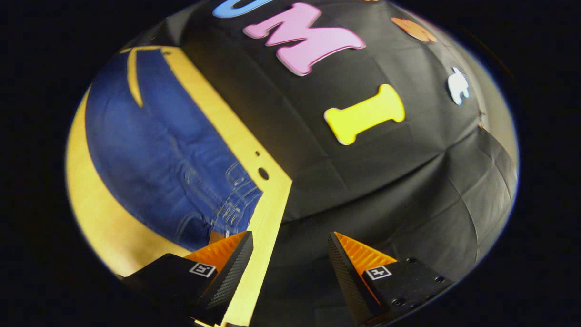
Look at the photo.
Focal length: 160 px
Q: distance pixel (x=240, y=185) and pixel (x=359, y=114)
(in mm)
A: 471 mm
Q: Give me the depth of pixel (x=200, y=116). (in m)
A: 0.401 m
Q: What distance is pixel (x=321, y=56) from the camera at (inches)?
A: 14.8 in
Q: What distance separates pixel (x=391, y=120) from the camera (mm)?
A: 470 mm
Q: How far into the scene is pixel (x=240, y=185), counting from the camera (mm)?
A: 385 mm
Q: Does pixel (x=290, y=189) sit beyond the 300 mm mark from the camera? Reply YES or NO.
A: YES
